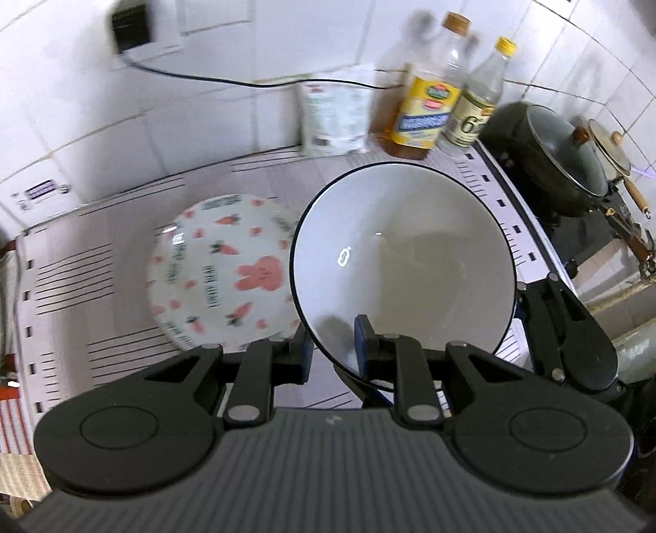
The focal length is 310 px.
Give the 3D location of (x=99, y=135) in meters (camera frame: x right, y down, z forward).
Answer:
(-0.314, -0.183, 0.288)

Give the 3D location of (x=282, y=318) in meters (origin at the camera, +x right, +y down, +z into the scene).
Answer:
(-0.061, 0.056, 0.362)

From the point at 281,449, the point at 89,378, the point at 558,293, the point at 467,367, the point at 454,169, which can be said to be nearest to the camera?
the point at 281,449

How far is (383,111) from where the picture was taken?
474mm

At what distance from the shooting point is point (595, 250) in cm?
68.8

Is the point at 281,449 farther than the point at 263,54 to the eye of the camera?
No

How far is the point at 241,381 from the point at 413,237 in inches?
6.01

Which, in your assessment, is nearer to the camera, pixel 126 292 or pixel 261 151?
pixel 126 292

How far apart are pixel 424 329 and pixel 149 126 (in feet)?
1.344

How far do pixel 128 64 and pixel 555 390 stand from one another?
1.410 ft

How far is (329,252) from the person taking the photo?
0.179 m

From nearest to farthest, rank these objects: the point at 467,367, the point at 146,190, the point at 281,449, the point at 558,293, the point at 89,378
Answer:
1. the point at 281,449
2. the point at 467,367
3. the point at 558,293
4. the point at 89,378
5. the point at 146,190

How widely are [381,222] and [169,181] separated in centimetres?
37.9

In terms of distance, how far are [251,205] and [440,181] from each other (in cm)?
27.0

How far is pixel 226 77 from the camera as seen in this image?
31.5cm

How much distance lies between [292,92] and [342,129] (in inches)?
3.71

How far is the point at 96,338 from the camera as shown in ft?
1.024

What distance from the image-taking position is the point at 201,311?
0.345 metres

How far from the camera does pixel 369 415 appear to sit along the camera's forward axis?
6.3 centimetres

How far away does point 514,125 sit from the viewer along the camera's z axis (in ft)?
1.946

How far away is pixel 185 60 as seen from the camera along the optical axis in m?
0.264

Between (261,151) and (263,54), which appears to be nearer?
(263,54)

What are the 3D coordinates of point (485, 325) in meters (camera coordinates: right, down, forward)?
(0.092, 0.032, 0.167)
